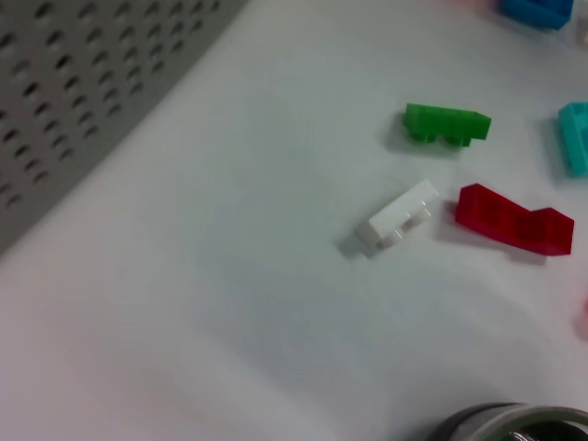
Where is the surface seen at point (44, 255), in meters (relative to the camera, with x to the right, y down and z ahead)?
(-0.090, 0.013, 0.205)

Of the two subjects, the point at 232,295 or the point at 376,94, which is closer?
the point at 232,295

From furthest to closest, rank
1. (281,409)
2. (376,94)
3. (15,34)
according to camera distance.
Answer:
(376,94)
(281,409)
(15,34)

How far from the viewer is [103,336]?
0.661 feet

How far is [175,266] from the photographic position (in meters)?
0.212

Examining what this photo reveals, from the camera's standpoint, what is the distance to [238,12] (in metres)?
0.230

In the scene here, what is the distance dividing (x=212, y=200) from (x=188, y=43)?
59mm

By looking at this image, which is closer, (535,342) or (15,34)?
(15,34)

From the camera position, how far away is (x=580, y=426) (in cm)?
18.9

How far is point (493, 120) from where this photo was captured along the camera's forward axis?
0.839 feet

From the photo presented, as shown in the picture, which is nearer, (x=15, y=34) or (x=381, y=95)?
(x=15, y=34)

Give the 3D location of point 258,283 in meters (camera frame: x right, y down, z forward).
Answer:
(-0.014, 0.024, 0.216)

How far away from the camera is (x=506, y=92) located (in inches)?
10.28

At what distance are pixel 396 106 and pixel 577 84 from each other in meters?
0.092

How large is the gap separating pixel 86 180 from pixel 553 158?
19.9 centimetres

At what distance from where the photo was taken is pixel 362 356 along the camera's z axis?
217 mm

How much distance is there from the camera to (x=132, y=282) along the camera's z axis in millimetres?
208

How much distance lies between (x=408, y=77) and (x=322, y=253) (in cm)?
9.1

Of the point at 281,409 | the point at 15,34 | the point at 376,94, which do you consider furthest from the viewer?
the point at 376,94

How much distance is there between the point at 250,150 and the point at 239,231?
34 millimetres

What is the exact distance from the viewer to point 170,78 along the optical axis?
0.672ft

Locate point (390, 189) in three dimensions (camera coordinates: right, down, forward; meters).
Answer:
(0.040, -0.013, 0.237)

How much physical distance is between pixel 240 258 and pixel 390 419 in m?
0.082
